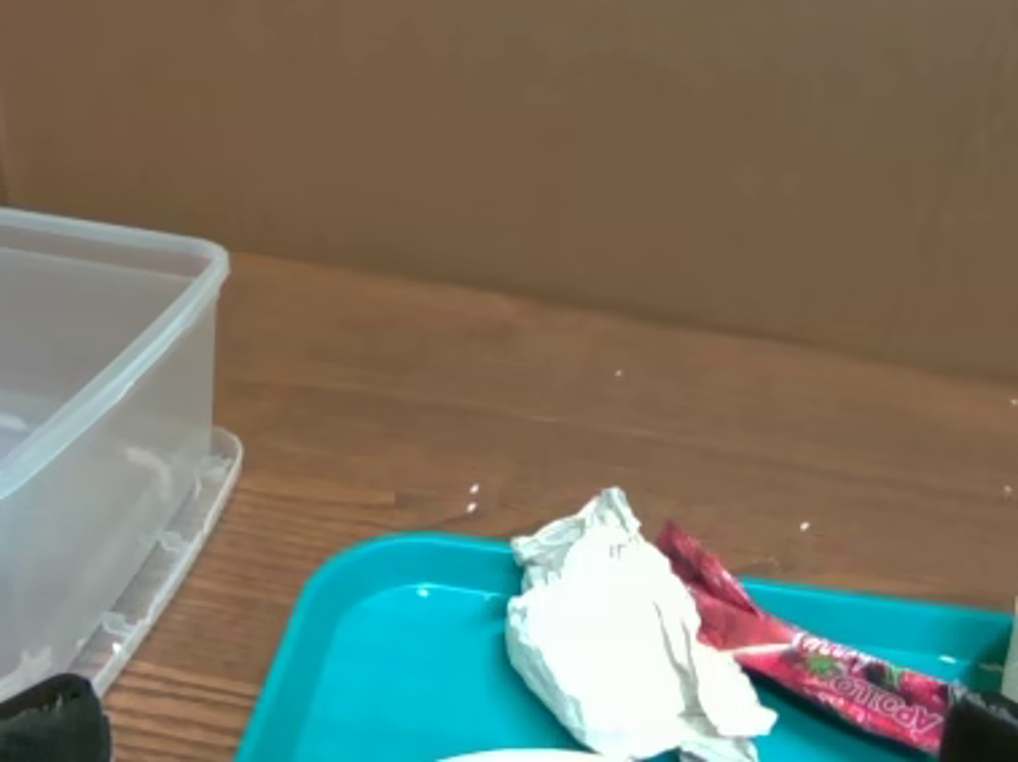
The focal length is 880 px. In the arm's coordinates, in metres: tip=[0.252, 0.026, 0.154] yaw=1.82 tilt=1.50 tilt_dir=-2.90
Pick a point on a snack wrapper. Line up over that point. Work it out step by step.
Snack wrapper: pixel (820, 669)
Spot straight below the gripper: below the image
Error right in the image ≈ 0.122 m
Error up in the image ≈ 0.151 m
Image right, in the arm's axes = (cos(yaw), sin(yaw)) = (cos(1.82), sin(1.82)) = (-0.247, 0.969)
Image up, in the arm's axes = (-sin(yaw), cos(yaw)) = (-0.969, -0.247)
Move = error right · image right + error up · image up = 0.122 · (-0.247, 0.969) + 0.151 · (-0.969, -0.247) = (-0.176, 0.081) m
Goal = tip + move = (0.252, 0.026) + (-0.176, 0.081) = (0.076, 0.107) m
Length of the move = √((-0.176)² + 0.081²) = 0.194 m
Lined up before moving (within 0.02 m)? 0.194 ≥ 0.02, so no
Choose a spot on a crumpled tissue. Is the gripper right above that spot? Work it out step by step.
Crumpled tissue: pixel (605, 642)
Spot straight below the gripper: below the image
Error right in the image ≈ 0.045 m
Error up in the image ≈ 0.149 m
Image right, in the arm's axes = (cos(yaw), sin(yaw)) = (cos(1.82), sin(1.82)) = (-0.247, 0.969)
Image up, in the arm's axes = (-sin(yaw), cos(yaw)) = (-0.969, -0.247)
Move = error right · image right + error up · image up = 0.045 · (-0.247, 0.969) + 0.149 · (-0.969, -0.247) = (-0.155, 0.007) m
Goal = tip + move = (0.252, 0.026) + (-0.155, 0.007) = (0.097, 0.033) m
Length of the move = √((-0.155)² + 0.007²) = 0.155 m
Lined up (within 0.02 m)? 0.155 ≥ 0.02, so no
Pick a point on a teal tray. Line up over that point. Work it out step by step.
Teal tray: pixel (337, 656)
Spot straight below the gripper: below the image
Error right in the image ≈ -0.045 m
Error up in the image ≈ 0.160 m
Image right, in the arm's axes = (cos(yaw), sin(yaw)) = (cos(1.82), sin(1.82)) = (-0.247, 0.969)
Image up, in the arm's axes = (-sin(yaw), cos(yaw)) = (-0.969, -0.247)
Move = error right · image right + error up · image up = -0.045 · (-0.247, 0.969) + 0.160 · (-0.969, -0.247) = (-0.144, -0.083) m
Goal = tip + move = (0.252, 0.026) + (-0.144, -0.083) = (0.108, -0.057) m
Length of the move = √((-0.144)² + (-0.083)²) = 0.166 m
Lined up before moving (within 0.02 m)? 0.166 ≥ 0.02, so no
